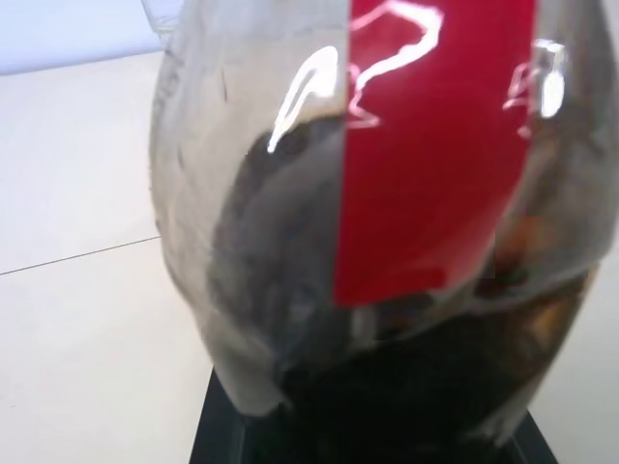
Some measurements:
Report the depth value at pixel [109, 66]. approx. 47.1 cm
Report the depth value at pixel [1, 387]. approx. 16.1 cm
Report the depth value at pixel [103, 264]. approx. 21.5 cm
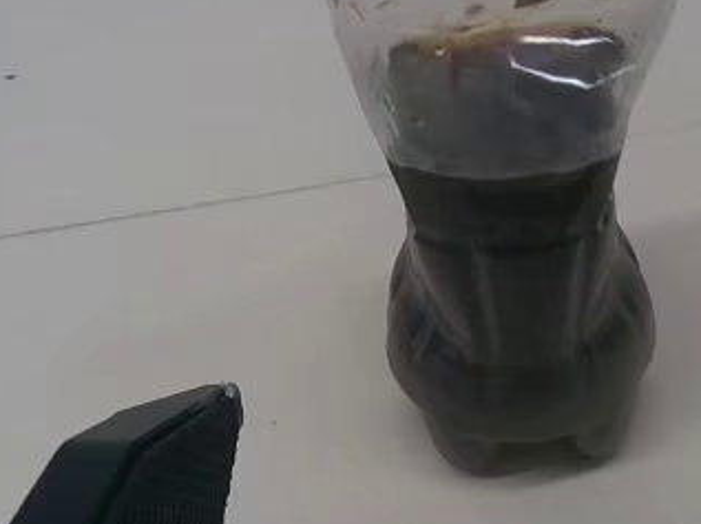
Report the depth value at pixel [111, 432]. approx. 8.3 cm
Report the depth value at pixel [540, 449]. approx. 20.3 cm
Report the depth value at pixel [618, 363]. approx. 18.9 cm
